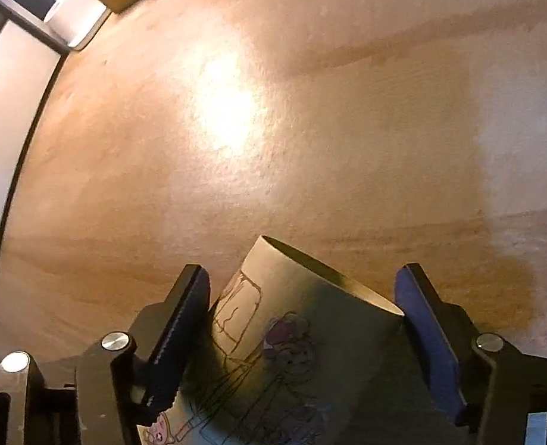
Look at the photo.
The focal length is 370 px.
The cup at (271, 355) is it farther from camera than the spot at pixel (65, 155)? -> no
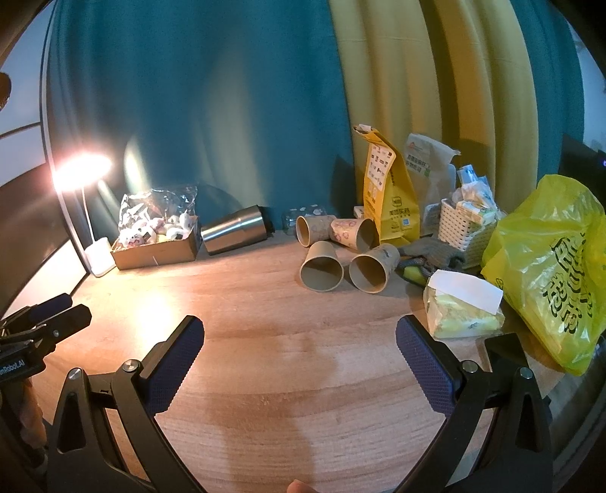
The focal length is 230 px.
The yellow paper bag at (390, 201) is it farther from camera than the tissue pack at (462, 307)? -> yes
